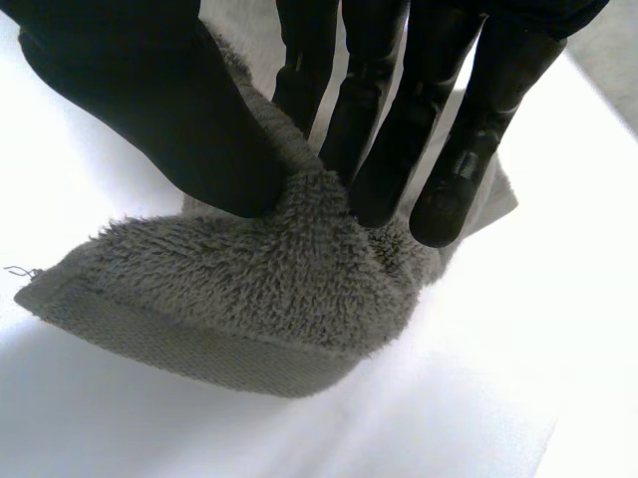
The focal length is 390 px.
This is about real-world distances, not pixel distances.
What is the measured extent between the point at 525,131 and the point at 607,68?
0.846 feet

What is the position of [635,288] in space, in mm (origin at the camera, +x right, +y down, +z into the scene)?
(351, 58, 427)

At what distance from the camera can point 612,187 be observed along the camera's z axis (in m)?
0.490

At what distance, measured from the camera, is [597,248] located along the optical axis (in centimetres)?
42.8

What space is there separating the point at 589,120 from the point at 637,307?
26.3 centimetres

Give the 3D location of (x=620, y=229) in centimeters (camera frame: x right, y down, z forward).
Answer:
(36.2, -0.7, 46.1)

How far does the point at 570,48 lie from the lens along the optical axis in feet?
1.965

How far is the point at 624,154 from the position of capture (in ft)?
1.756

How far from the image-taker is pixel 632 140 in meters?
0.559

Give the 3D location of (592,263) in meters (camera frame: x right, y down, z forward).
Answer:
(0.294, 0.029, 0.413)

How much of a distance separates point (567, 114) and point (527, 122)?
94 millimetres

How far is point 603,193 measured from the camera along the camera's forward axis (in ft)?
1.566

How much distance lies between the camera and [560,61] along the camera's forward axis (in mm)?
564

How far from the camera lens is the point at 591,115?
54.1 cm

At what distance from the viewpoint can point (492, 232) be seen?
0.378 metres
